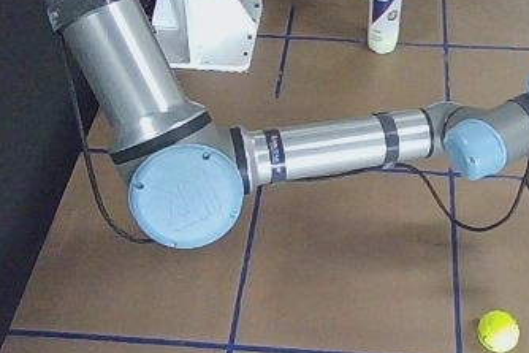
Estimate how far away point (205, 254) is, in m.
1.125
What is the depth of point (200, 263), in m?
1.115
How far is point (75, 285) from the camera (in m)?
1.089
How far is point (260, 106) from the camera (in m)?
1.351
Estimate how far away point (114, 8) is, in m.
0.580
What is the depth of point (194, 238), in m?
0.625
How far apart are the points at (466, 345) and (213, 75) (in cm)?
84.4
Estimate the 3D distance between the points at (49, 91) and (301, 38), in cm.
59.6
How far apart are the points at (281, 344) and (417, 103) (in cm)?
63.4
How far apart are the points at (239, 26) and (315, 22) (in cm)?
19.8
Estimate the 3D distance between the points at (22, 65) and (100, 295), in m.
0.487
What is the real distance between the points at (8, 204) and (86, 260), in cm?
21.1
